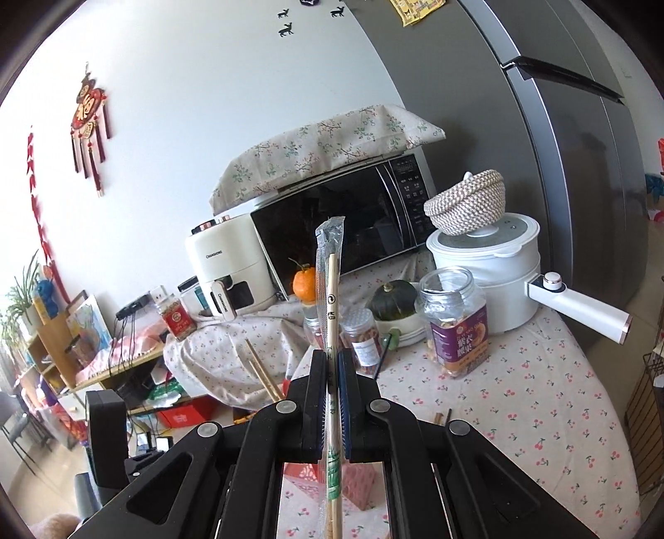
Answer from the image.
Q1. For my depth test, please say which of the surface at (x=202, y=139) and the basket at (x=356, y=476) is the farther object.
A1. The surface at (x=202, y=139).

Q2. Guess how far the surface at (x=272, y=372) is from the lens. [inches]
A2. About 29.1 in.

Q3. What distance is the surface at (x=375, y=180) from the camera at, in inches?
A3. About 22.6 in.

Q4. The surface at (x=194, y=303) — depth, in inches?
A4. About 31.2 in.

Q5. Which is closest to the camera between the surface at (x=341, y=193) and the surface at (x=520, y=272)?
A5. The surface at (x=520, y=272).

